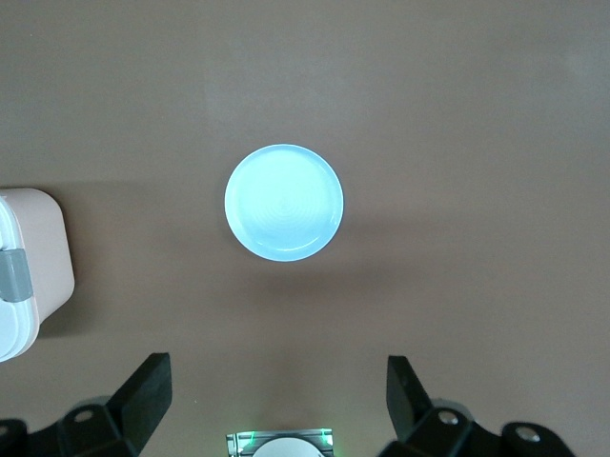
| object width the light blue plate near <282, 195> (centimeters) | 18 |
